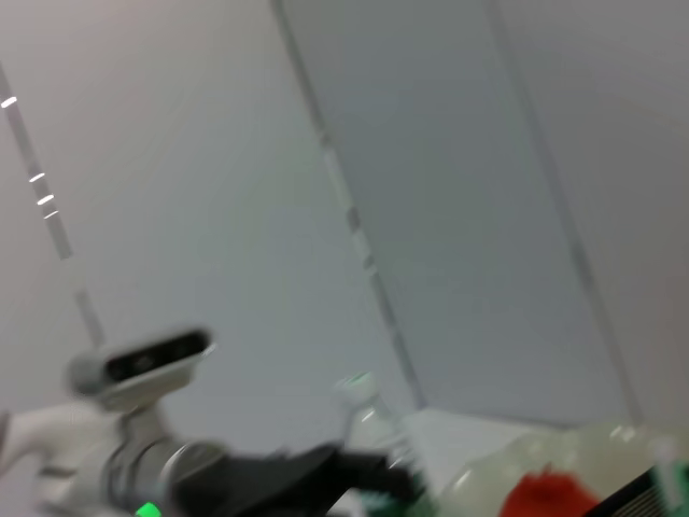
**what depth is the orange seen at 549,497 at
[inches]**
18.8 inches.

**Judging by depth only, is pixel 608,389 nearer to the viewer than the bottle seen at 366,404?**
No.

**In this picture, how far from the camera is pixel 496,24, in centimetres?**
65.1 centimetres.

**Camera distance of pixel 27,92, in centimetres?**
86.2 centimetres.

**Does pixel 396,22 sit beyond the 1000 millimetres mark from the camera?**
No.

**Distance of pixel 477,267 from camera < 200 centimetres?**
Yes.

